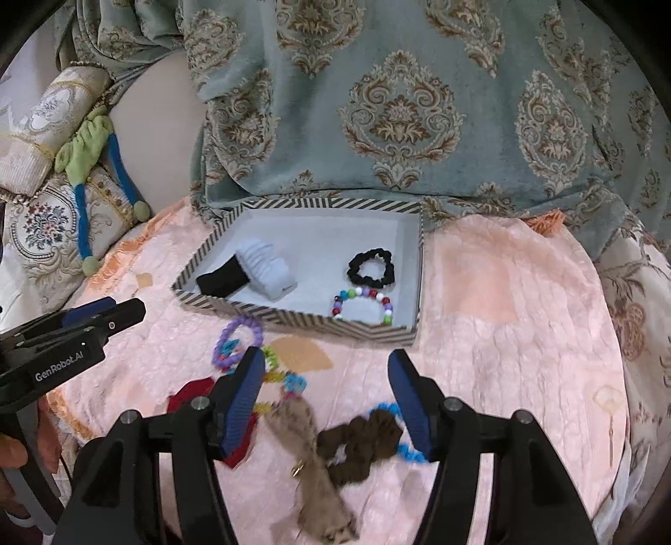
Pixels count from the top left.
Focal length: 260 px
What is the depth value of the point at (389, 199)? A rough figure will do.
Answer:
16 inches
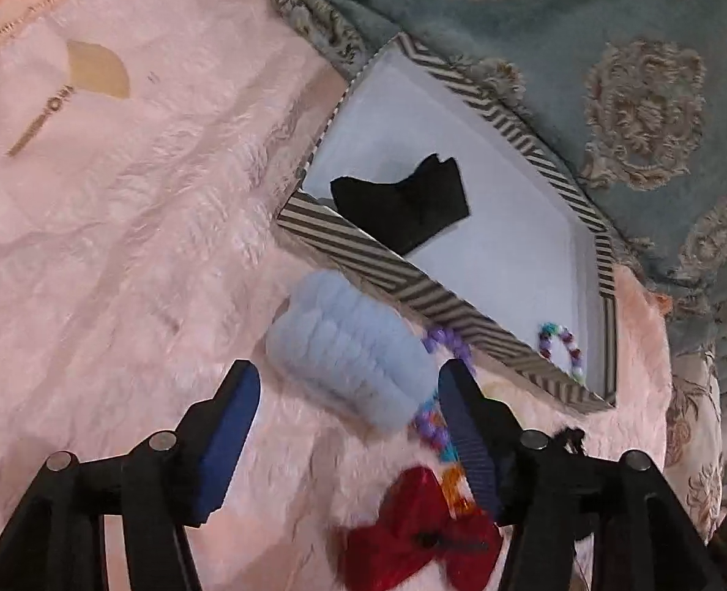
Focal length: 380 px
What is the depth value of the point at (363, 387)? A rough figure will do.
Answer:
6 inches
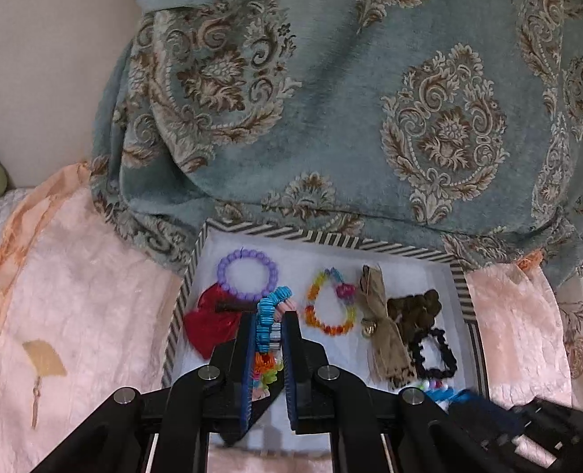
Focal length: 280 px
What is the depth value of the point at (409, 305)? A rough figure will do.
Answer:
11 inches
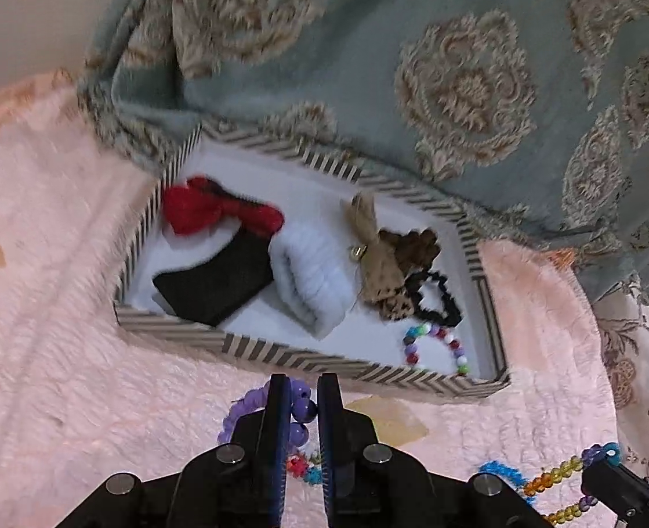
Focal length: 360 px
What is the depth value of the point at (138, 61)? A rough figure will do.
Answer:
12 inches
